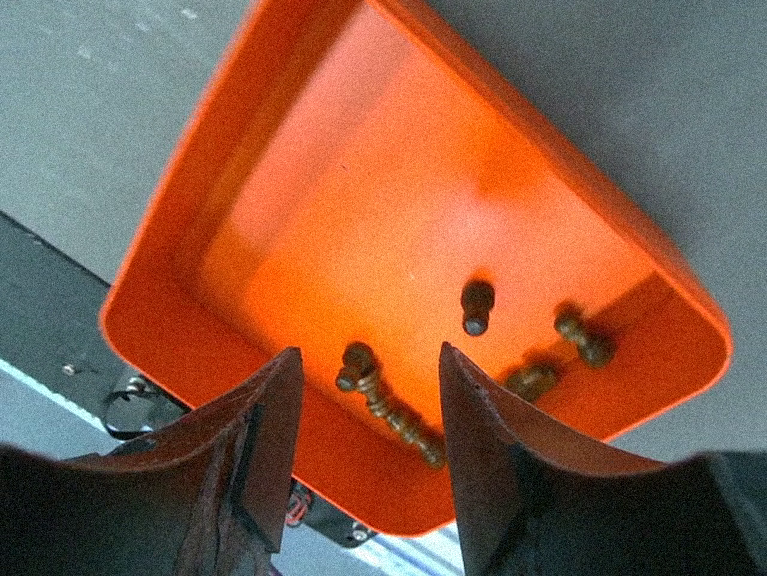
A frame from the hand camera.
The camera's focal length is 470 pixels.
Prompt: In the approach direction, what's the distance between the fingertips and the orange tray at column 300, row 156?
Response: 95 mm.

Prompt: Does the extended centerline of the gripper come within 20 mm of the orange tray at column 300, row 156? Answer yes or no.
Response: No.

